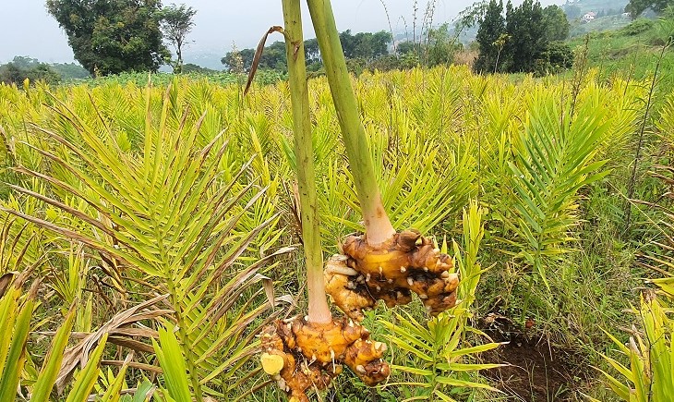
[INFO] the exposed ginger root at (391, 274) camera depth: 657mm
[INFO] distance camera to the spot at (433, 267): 657mm
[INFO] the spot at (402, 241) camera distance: 654mm
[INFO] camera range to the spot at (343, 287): 667mm
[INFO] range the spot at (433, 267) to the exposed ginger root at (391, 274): 52mm
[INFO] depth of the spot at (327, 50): 613mm
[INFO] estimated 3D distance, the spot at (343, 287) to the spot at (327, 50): 282mm
